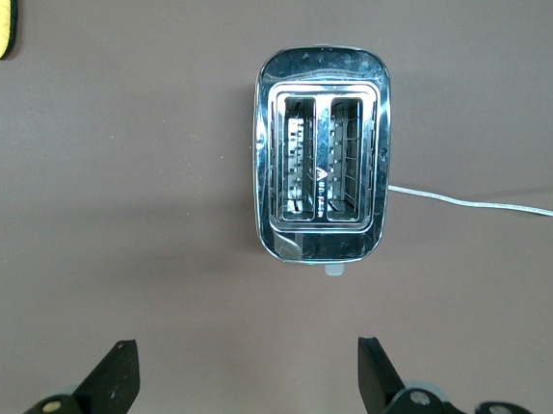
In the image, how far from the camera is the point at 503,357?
64.5 cm

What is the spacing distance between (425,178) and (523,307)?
28.4cm

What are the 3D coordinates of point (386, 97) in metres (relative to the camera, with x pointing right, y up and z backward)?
(0.122, 0.121, -0.412)

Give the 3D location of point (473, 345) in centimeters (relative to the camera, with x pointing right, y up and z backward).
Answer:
(34.2, -24.0, -64.3)

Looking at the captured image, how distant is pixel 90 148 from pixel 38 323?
1.080 feet

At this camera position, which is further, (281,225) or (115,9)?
(115,9)

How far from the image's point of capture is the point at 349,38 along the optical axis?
22.39 inches

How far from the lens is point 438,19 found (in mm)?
562

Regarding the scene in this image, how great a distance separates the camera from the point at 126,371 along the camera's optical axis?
139 millimetres

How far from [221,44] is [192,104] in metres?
0.102

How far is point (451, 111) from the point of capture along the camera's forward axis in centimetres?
58.3

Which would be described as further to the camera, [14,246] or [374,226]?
[14,246]

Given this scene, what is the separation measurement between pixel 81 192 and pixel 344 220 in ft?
1.456

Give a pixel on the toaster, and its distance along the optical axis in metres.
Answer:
(321, 151), 0.422 metres

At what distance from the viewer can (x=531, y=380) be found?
2.136 feet

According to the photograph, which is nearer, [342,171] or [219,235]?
[342,171]

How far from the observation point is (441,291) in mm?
629

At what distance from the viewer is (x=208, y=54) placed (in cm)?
57.7
